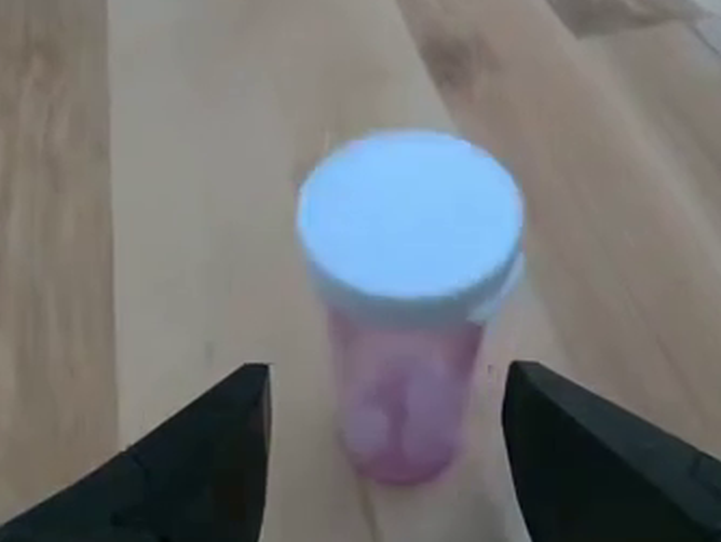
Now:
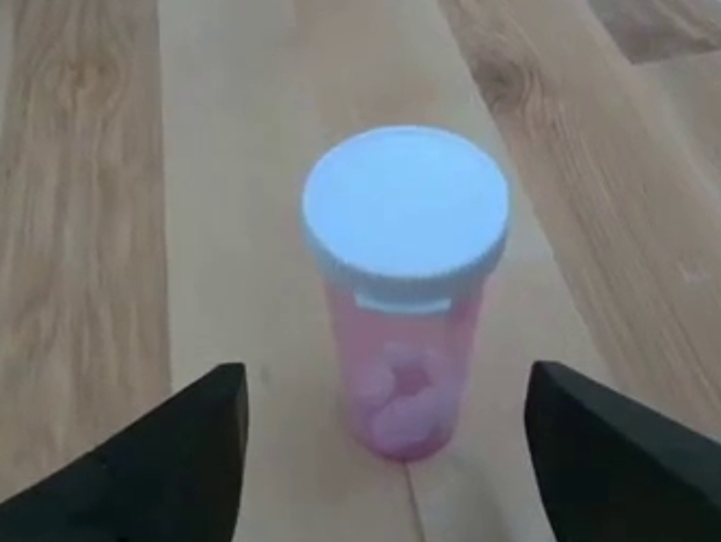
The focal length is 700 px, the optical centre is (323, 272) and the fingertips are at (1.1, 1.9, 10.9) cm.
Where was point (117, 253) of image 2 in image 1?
[63, 236]
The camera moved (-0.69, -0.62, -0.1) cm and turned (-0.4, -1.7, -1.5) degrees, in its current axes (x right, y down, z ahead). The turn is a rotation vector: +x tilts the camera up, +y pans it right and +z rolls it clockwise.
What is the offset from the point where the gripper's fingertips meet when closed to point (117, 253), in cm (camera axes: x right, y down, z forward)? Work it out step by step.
Match in image 1: (63, 236)
Lens distortion: small
Without the rotation = (63, 236) rotated by (0.4, 1.7, 1.5) degrees = (87, 225)
Disparity in x = 87 − 117 = -30 px
Pixels from centre = 87 − 323 = -236 px
Depth = (focal length × move right − pixels from centre × move ahead) ÷ disparity = (700 × (-0.69) − (-236) × (-0.1)) ÷ (-30) = (-483 − 23.6) ÷ (-30) = -506.6 ÷ (-30) = 16.9 cm
Right of the camera = (x − centre x) × depth ÷ focal length = (117 − 323) × 16.9 ÷ 700 = -5.0 cm
Down from the camera = (y − centre y) × depth ÷ focal length = (253 − 272) × 16.9 ÷ 700 = -0.5 cm
Offset = (right, down, depth) − fingertips = (-5.0, -0.5, 16.9) − (1.1, 1.9, 10.9) = (-6.1, -2.4, 6.0) cm
Is that point where the fingertips would close? no
